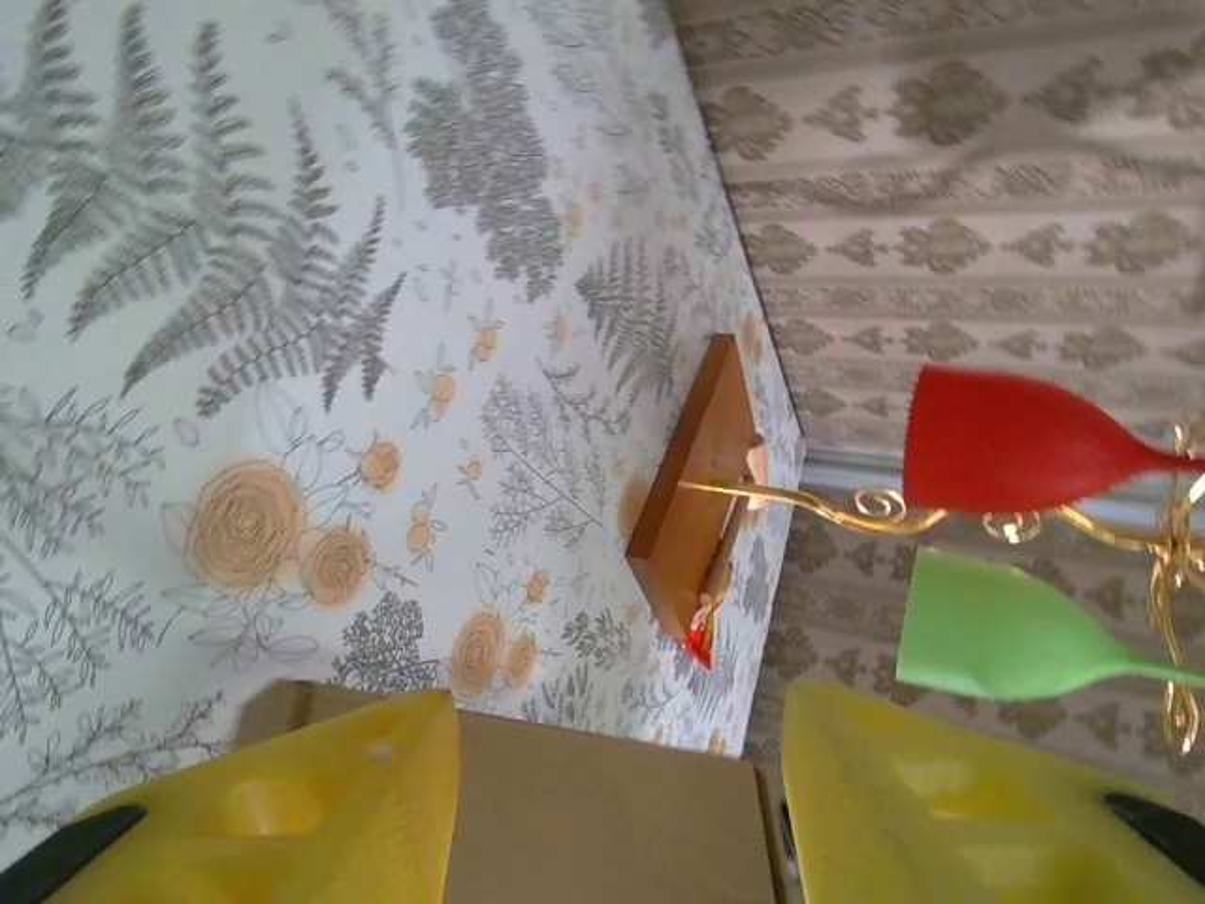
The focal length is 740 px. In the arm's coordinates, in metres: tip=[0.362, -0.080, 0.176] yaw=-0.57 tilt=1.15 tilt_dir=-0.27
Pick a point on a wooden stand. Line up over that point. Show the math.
Wooden stand: pixel (680, 528)
Where the gripper would land: left of the image
Offset right in the image ≈ 0.399 m
Offset up in the image ≈ -0.096 m
Image right, in the arm's axes = (cos(yaw), sin(yaw)) = (cos(-0.57), sin(-0.57)) = (0.842, -0.540)
Image up, in the arm's axes = (-sin(yaw), cos(yaw)) = (0.540, 0.842)
Move = offset right × image right + offset up × image up = 0.399 × (0.842, -0.540) + (-0.096) × (0.540, 0.842) = (0.284, -0.296) m
Goal = tip + move = (0.362, -0.080) + (0.284, -0.296) = (0.646, -0.376) m
Distance to move = √(0.284² + (-0.296)²) = 0.410 m
Already lined up (within 0.02 m)? 0.410 ≥ 0.02, so no
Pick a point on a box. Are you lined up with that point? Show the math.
Box: pixel (578, 818)
Where the gripper would land: left of the image
Offset right in the image ≈ 0.107 m
Offset up in the image ≈ -0.107 m
Image right, in the arm's axes = (cos(yaw), sin(yaw)) = (cos(-0.57), sin(-0.57)) = (0.842, -0.540)
Image up, in the arm's axes = (-sin(yaw), cos(yaw)) = (0.540, 0.842)
Move = offset right × image right + offset up × image up = 0.107 × (0.842, -0.540) + (-0.107) × (0.540, 0.842) = (0.032, -0.148) m
Goal = tip + move = (0.362, -0.080) + (0.032, -0.148) = (0.394, -0.228) m
Distance to move = √(0.032² + (-0.148)²) = 0.151 m
Lined up (within 0.02 m)? 0.151 ≥ 0.02, so no
